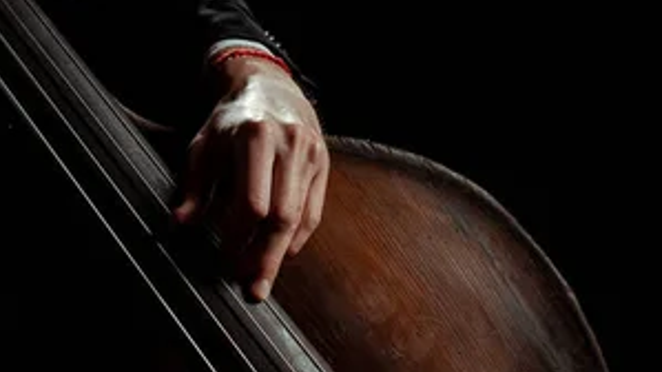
closer to camera: point (213, 284) or the red wristband?
A: the red wristband
B: point (213, 284)
B
Range to point (609, 71)?
A: 1.6 metres
B: 3.1 metres
C: 6.0 metres
A
Based on this photo, what's the distance between point (213, 284) and the red wristband at pixel (249, 54)? A rough figure will do.
0.3 metres
Please report the distance between the lens and point (643, 251).
A: 4.1 metres
B: 2.6 metres
C: 6.4 metres
D: 1.7 metres
D
Estimate how far from the lens point (421, 120) is.
A: 0.6 metres
B: 1.7 metres
C: 0.4 metres
D: 1.0 metres
B
So how far is point (609, 71) from point (421, 120)?
A: 0.1 metres
B: 0.2 metres
B
